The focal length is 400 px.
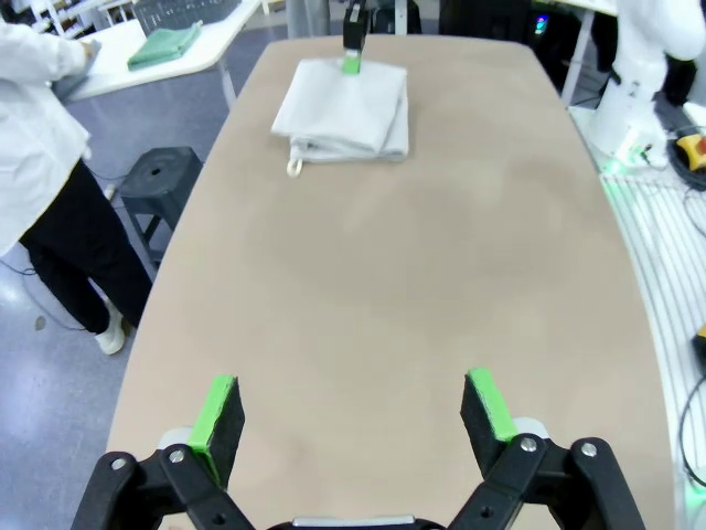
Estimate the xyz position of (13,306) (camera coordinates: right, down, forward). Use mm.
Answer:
(-1752, 177, 1530)

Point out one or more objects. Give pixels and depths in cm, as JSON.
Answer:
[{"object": "mint green towel", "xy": [163, 46], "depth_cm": 82.6}]

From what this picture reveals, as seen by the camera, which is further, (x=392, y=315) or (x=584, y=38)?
(x=584, y=38)

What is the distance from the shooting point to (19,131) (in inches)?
22.12

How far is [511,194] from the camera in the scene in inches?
19.58

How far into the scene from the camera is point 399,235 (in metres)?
0.469

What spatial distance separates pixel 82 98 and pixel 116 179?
128.4 centimetres

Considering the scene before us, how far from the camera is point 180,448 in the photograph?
9.1 centimetres

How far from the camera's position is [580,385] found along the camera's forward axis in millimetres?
350

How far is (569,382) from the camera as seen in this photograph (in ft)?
1.160

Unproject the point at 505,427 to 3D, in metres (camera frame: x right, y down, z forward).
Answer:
(0.042, 0.043, 0.099)

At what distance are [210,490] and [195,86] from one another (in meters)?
2.937

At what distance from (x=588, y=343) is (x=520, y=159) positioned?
29.1cm

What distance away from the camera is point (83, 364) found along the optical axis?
4.428ft

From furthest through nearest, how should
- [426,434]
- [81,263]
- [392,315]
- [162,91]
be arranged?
[162,91] → [81,263] → [392,315] → [426,434]

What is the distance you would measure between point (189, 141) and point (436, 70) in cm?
181.5

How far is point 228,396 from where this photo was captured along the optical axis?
0.393ft
